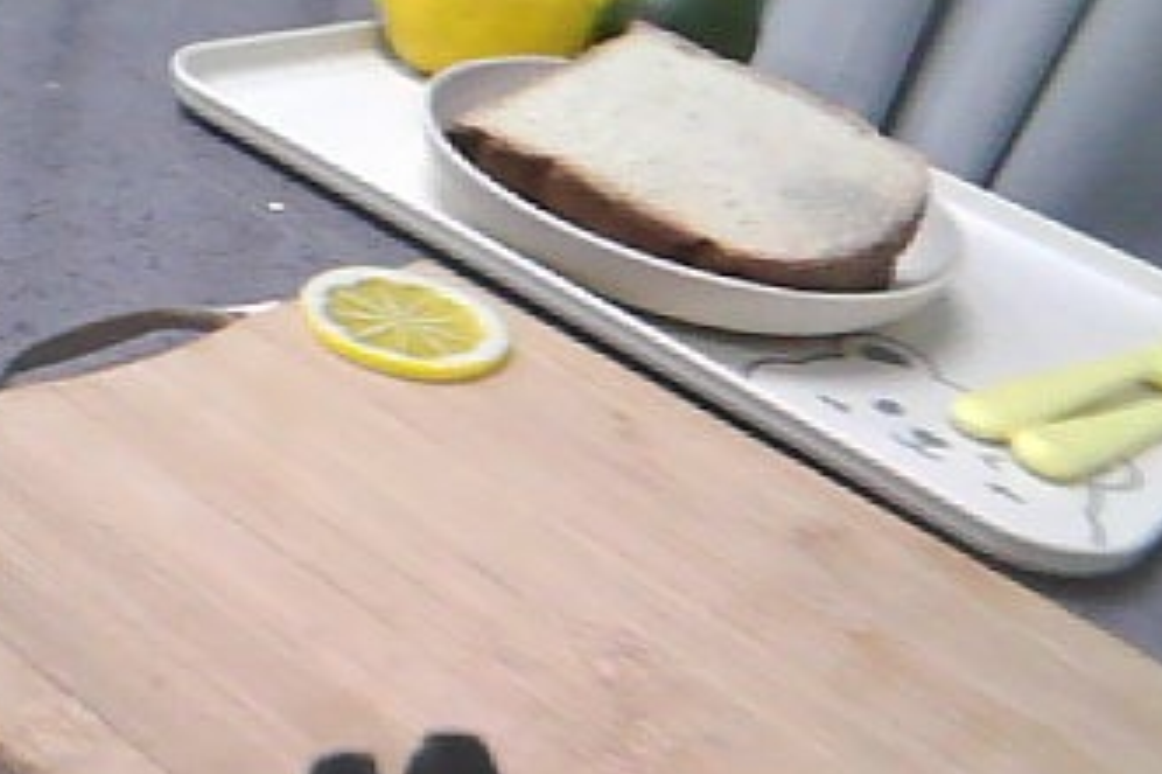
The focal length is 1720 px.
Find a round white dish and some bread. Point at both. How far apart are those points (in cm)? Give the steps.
Round white dish: at (670, 288), depth ≈ 52.8 cm
Bread: at (656, 145), depth ≈ 56.5 cm
Offset across the image ≈ 5.0 cm
Depth offset = 56.5 − 52.8 = 3.7 cm
Total distance = √(offset across the image² + depth offset²) = √(5.0² + 3.7²) = 6.2 cm
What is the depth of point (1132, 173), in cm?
74.6
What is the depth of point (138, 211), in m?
0.55
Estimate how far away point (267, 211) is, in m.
0.57
